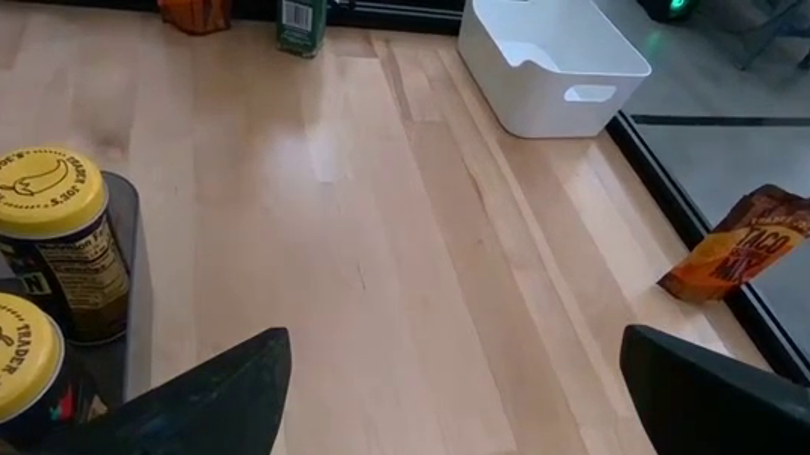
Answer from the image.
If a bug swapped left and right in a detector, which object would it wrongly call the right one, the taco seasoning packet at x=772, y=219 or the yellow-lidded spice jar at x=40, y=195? The yellow-lidded spice jar.
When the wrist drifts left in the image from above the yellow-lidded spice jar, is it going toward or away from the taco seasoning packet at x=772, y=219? Away from.
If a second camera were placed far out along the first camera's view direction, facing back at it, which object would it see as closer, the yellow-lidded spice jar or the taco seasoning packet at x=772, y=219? The taco seasoning packet.
